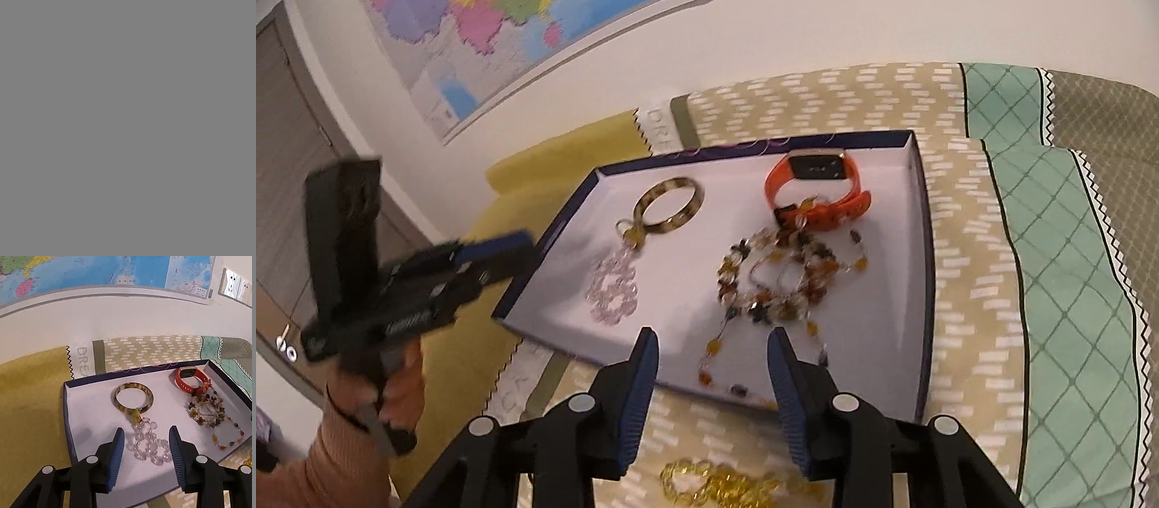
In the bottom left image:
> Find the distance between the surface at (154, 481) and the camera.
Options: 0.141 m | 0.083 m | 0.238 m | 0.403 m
0.141 m
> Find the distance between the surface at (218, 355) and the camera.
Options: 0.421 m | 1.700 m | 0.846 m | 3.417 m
0.421 m
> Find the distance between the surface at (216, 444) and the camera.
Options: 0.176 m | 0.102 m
0.176 m
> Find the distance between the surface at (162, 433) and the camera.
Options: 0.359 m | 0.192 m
0.192 m
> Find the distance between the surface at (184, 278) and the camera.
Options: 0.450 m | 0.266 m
0.266 m
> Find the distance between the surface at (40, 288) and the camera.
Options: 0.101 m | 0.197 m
0.197 m
